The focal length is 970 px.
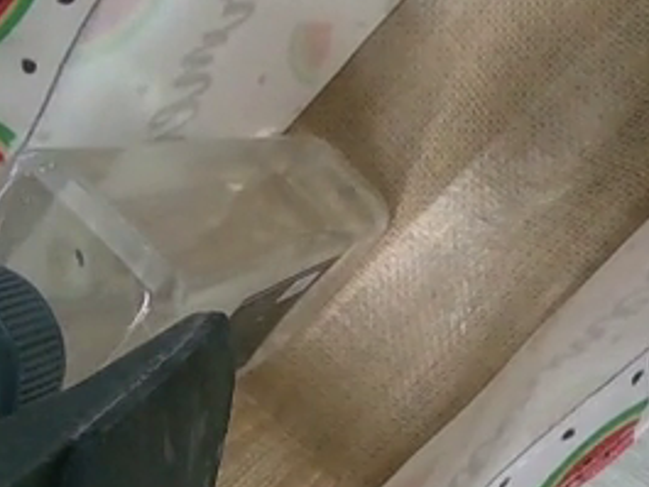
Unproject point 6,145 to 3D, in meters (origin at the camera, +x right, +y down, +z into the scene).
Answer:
(-0.075, -0.023, 0.239)

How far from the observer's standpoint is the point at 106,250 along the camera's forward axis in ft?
0.64

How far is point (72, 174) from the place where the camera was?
0.20 metres

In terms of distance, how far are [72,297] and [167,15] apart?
0.09 metres

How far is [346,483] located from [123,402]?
0.24 meters

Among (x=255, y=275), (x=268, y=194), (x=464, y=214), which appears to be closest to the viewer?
(x=255, y=275)

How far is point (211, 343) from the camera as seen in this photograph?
145mm

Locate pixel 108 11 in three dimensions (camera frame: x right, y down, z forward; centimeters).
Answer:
(-5.0, -5.5, 23.6)

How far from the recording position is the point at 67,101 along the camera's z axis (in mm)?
243

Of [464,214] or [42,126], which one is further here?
[464,214]

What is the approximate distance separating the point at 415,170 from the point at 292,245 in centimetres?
9.6

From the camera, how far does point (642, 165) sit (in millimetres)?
305

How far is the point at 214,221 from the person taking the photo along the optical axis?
8.94 inches

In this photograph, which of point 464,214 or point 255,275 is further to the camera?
point 464,214

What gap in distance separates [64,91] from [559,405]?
5.49 inches

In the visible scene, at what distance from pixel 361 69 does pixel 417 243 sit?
6.4 cm

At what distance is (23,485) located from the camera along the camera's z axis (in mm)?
87

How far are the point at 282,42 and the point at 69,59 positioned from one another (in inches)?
3.09

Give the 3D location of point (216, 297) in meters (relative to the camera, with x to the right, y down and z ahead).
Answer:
(-0.022, 0.011, 0.207)

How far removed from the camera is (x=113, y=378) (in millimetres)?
121

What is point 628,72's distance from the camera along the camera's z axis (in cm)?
30.2

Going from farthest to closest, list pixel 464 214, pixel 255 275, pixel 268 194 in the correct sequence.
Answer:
pixel 464 214 → pixel 268 194 → pixel 255 275
